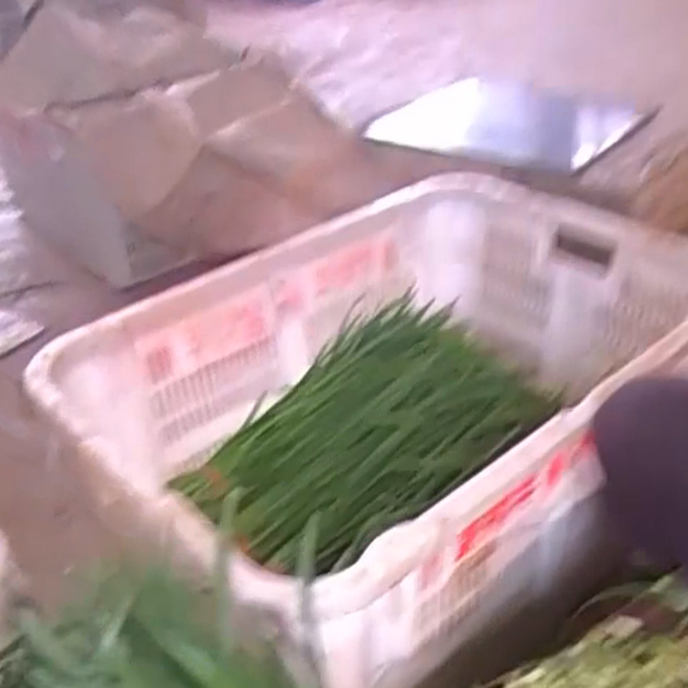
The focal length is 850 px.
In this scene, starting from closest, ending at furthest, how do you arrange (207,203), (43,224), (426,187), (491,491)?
(491,491) < (426,187) < (207,203) < (43,224)

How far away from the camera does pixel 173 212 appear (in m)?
1.638

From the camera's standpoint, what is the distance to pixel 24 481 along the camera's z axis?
1.323 metres

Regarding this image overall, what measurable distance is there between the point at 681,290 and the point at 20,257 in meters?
1.412

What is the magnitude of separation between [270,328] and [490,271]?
0.366 m

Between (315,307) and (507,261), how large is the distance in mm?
291

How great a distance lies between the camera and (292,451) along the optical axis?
103.1 centimetres

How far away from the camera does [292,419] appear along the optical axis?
3.468 ft

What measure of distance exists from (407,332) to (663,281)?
0.346 meters

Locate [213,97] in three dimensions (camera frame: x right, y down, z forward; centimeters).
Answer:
(-23.6, -44.8, 153.2)

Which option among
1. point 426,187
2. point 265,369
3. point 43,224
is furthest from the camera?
point 43,224

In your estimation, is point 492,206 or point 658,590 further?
point 492,206

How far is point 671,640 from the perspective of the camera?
0.658 meters

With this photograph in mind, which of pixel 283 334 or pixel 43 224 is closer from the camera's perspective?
pixel 283 334

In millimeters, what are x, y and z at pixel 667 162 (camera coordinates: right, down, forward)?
(566, -318, 1458)

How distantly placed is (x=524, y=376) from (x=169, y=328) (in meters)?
0.478

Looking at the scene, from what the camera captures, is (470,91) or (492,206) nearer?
(492,206)

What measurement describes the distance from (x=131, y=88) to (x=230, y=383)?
2.342 ft

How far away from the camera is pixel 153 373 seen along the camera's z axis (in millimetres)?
962

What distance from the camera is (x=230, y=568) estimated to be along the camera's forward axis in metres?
0.613

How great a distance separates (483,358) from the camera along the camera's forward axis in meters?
1.138

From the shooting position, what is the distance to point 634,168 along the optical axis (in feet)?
4.780

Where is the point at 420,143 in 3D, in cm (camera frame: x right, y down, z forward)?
(15.4, -40.0, 168.0)
